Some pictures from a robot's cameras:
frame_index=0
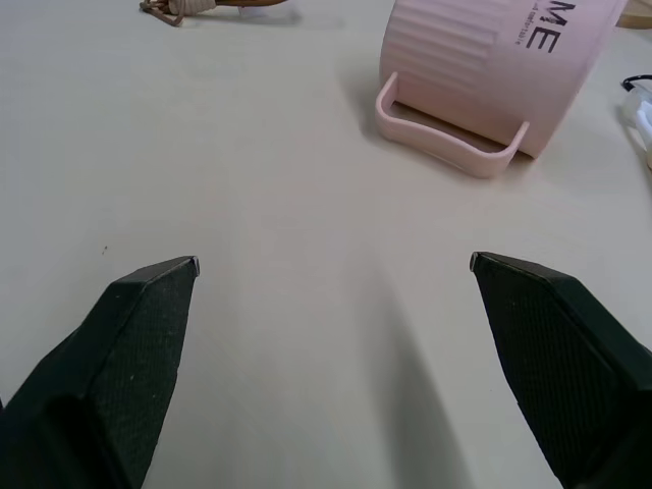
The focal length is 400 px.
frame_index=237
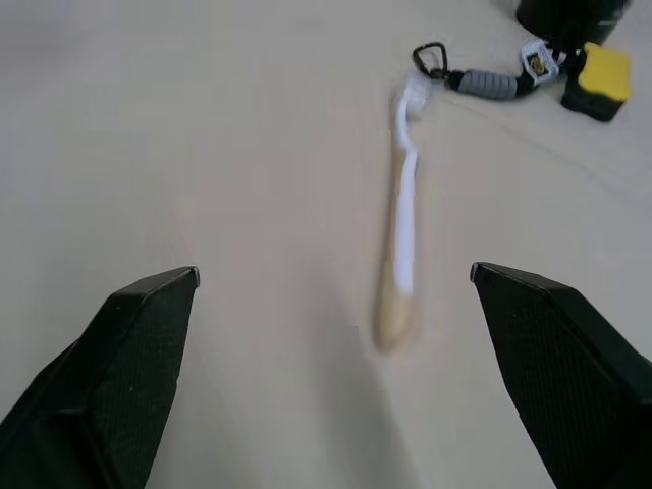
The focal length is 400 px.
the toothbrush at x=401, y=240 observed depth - 0.201 meters
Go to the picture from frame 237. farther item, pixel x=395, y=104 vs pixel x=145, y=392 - pixel x=395, y=104
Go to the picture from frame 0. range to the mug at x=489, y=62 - 0.189 meters
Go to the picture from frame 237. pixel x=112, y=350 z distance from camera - 0.062 meters
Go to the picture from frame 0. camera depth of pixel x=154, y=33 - 0.288 meters
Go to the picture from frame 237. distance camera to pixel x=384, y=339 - 0.172 meters
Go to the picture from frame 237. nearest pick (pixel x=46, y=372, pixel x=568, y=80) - pixel x=46, y=372
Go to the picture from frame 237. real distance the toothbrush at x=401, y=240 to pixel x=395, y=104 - 0.112 meters
